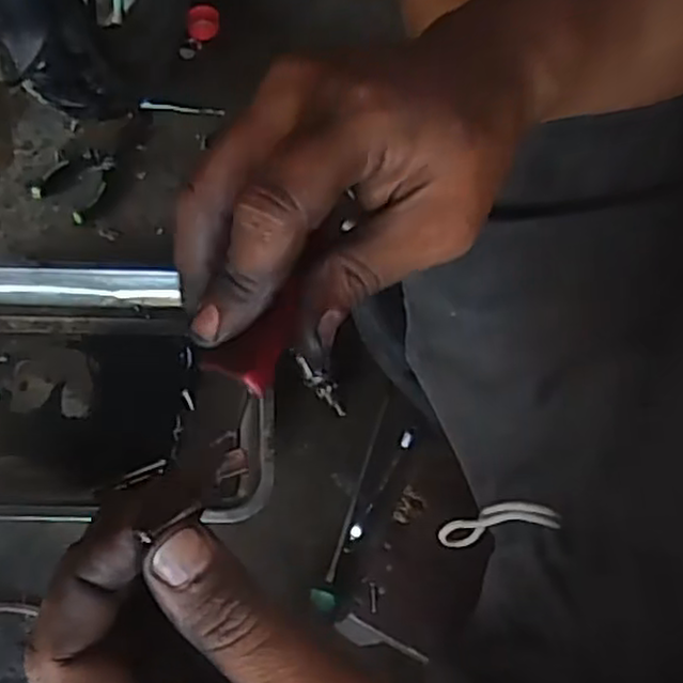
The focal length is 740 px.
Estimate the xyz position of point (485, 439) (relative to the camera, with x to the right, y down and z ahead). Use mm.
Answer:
(90, 65, 496)

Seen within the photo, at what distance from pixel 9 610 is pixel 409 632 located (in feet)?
1.139

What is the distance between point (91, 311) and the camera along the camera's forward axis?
28.90 inches

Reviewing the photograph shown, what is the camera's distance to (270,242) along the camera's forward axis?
0.657 ft

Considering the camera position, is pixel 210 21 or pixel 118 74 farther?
pixel 210 21

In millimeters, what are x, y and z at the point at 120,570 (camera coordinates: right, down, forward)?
(-55, 57, 176)

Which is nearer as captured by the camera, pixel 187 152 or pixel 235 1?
pixel 187 152

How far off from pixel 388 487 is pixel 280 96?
0.534 meters

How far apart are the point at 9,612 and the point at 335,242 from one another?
0.543 meters

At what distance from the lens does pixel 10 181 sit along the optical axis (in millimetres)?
797

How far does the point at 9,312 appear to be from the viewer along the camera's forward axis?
0.717 metres

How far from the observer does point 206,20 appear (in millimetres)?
927

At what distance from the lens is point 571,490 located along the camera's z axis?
0.404 metres

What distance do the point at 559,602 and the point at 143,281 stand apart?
0.509 m

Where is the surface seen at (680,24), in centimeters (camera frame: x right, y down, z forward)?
(13.7, -13.1, 33.5)

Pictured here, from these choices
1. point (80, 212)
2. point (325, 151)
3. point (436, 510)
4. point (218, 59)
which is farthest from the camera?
point (218, 59)

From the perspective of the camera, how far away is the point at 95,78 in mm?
636

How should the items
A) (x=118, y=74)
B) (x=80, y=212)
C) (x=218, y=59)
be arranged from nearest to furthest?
(x=118, y=74) → (x=80, y=212) → (x=218, y=59)

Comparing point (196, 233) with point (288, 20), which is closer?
point (196, 233)

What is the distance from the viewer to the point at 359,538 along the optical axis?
0.675m

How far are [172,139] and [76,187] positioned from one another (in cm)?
12.7

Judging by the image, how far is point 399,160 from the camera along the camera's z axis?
22.2cm

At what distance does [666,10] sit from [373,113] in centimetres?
18.5
